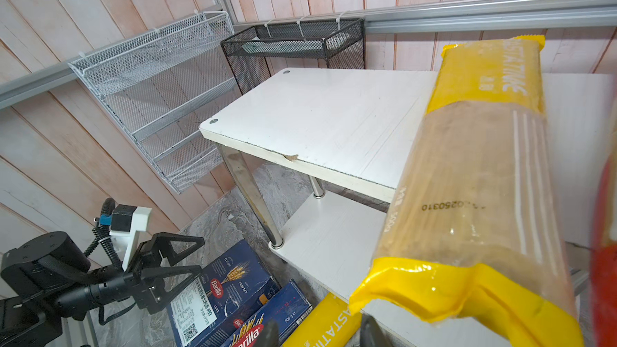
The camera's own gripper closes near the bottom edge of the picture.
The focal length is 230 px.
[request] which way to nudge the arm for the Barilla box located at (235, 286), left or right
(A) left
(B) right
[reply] (A) left
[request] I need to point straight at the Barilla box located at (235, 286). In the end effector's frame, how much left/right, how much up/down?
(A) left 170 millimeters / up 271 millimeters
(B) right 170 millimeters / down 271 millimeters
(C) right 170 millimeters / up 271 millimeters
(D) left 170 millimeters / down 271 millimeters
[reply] (D) left 170 millimeters / down 271 millimeters
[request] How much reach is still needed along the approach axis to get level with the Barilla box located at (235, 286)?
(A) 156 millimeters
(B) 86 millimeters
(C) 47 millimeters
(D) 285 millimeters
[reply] (D) 285 millimeters
